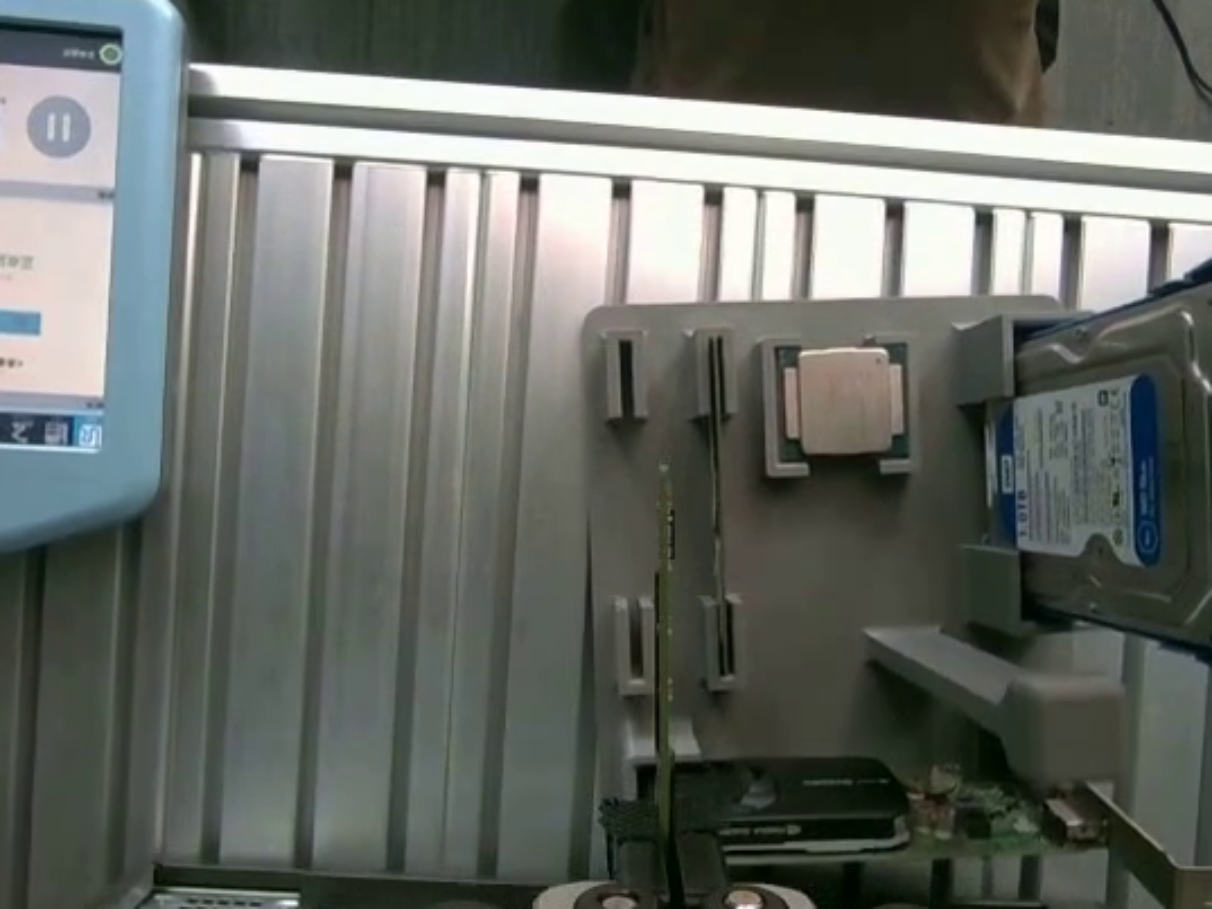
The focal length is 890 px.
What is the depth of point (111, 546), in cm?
37.4
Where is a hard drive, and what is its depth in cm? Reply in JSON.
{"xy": [1149, 447], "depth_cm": 26.6}
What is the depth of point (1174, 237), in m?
0.390
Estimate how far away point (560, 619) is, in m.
0.380
